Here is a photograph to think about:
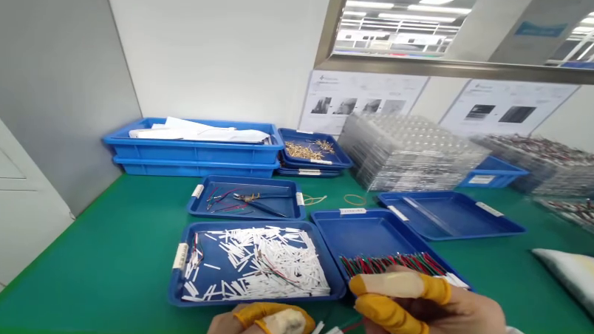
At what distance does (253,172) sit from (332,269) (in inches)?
12.62

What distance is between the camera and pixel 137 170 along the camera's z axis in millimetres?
483

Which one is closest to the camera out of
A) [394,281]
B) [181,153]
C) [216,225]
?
[394,281]

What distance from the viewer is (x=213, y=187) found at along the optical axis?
1.599 feet

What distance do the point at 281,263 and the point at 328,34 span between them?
64.8cm

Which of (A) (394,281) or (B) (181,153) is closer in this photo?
(A) (394,281)

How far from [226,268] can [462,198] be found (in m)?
0.571

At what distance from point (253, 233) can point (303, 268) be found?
108 millimetres

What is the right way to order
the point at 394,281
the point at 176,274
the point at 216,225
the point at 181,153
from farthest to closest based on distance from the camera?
the point at 181,153 > the point at 216,225 > the point at 176,274 > the point at 394,281

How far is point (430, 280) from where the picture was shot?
0.143m

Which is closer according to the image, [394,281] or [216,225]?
[394,281]

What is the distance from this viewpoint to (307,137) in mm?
716

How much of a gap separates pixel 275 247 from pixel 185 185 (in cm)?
25.8

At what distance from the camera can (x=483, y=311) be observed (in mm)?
138

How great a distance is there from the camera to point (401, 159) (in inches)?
21.21

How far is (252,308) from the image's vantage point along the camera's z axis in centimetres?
15.4

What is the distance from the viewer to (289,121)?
724 mm

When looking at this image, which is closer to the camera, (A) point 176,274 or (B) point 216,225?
(A) point 176,274

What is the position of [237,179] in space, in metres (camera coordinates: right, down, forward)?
(-0.137, 0.037, 0.521)

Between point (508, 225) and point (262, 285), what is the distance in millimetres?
488

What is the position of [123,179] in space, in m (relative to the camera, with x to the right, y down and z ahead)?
(-0.391, 0.034, 0.467)

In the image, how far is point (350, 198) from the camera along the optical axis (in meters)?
0.540

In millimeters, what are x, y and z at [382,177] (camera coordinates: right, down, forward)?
(184, 33, 558)
